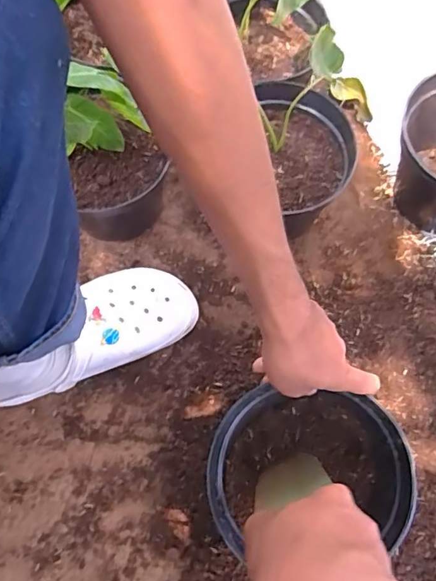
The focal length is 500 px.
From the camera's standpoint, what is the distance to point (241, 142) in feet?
0.889

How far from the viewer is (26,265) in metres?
0.337

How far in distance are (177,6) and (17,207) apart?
0.431 ft

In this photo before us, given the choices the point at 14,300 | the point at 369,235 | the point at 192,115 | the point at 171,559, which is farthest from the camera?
the point at 369,235

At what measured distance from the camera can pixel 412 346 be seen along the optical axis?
568 mm

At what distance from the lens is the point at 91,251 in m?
0.680

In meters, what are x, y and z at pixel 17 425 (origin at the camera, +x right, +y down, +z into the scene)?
(-0.233, 0.161, 0.603)

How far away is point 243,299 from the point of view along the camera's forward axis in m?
0.650

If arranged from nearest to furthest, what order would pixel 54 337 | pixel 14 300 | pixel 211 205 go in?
pixel 211 205, pixel 14 300, pixel 54 337

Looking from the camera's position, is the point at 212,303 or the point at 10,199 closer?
the point at 10,199

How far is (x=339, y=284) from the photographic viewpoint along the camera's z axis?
0.661 metres

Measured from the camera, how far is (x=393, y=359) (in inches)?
21.86

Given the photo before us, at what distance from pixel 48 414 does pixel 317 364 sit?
37.8 centimetres

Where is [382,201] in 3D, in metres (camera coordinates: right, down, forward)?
(0.234, -0.123, 0.699)

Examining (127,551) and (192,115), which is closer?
(192,115)

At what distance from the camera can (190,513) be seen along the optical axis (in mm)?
531

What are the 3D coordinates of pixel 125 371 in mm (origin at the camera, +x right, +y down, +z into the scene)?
(-110, 101, 618)

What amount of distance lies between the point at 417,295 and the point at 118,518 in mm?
448

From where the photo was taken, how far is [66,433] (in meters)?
0.598

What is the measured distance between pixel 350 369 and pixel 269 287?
0.137 m

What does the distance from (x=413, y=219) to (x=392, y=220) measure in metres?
0.028

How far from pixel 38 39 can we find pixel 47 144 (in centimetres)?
5.3

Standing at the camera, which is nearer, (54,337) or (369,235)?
(54,337)
